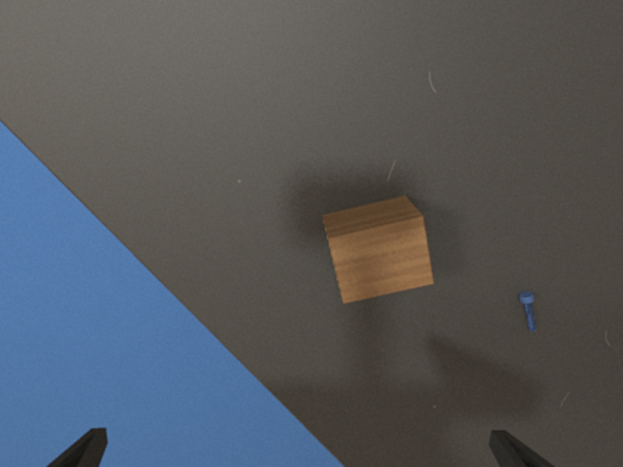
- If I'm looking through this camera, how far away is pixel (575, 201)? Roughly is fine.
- 277 millimetres.
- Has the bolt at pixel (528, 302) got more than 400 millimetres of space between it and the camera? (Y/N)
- N.
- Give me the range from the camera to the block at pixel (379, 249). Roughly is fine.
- 239 millimetres.
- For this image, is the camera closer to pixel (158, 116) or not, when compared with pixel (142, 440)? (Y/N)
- Y.
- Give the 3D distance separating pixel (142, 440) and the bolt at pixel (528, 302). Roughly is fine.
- 1093 millimetres.
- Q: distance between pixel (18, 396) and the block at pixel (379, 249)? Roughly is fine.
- 1150 millimetres.
